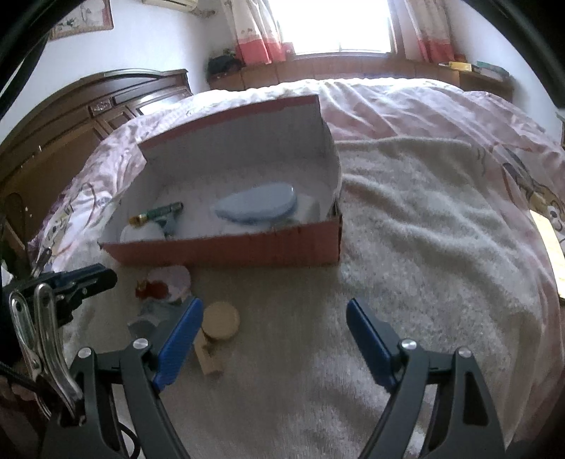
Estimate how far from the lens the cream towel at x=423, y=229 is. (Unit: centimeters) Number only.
17
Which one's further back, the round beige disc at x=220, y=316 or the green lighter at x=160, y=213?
green lighter
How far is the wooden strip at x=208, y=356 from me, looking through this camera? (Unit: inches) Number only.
6
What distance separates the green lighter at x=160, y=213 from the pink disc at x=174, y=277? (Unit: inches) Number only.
3
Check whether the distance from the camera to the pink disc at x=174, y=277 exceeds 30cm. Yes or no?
No.
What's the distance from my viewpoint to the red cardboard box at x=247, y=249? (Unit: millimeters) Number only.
166
